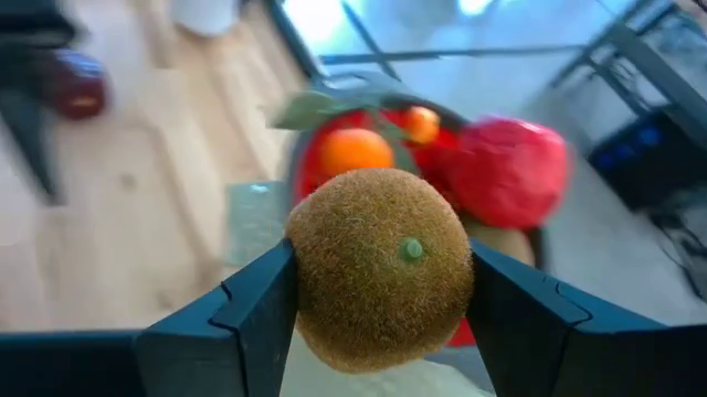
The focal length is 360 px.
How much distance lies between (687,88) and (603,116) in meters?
0.746

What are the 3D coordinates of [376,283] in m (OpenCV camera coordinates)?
(0.006, 0.019, 0.079)

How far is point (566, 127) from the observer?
2.355m

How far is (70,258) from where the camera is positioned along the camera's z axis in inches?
13.25

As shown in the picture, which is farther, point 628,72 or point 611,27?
point 628,72

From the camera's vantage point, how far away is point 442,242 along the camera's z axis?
8.4 cm

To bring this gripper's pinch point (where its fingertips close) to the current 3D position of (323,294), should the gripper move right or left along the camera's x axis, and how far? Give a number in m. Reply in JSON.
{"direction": "left", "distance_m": 0.017}

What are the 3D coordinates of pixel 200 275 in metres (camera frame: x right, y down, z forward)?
(-0.155, 0.081, 0.370)

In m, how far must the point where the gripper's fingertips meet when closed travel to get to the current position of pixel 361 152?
0.110

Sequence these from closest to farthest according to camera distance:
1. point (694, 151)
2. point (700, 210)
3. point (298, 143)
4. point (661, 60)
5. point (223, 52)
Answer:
point (298, 143) < point (223, 52) < point (694, 151) < point (661, 60) < point (700, 210)

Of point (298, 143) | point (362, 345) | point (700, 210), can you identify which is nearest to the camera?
point (362, 345)

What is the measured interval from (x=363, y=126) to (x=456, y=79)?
2.165 m

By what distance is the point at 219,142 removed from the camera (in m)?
0.456

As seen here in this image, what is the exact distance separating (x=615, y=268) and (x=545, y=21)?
233.3 cm

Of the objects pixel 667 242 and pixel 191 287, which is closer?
pixel 191 287

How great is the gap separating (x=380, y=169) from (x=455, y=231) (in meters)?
0.024

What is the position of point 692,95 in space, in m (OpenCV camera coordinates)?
(1.751, -0.522, 1.828)

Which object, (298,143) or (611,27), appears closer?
(298,143)

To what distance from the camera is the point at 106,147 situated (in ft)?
1.319

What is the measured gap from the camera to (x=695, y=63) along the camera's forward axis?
2133 mm

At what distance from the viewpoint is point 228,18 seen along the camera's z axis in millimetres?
527

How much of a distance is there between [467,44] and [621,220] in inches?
57.80

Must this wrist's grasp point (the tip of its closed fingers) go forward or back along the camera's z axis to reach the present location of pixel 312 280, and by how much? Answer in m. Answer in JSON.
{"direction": "back", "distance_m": 0.024}

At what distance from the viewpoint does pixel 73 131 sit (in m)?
0.397

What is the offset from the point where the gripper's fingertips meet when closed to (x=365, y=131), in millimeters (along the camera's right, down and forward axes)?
(-2, -58, 106)

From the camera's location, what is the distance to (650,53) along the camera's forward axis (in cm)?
201.3

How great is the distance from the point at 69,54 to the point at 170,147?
0.134 meters
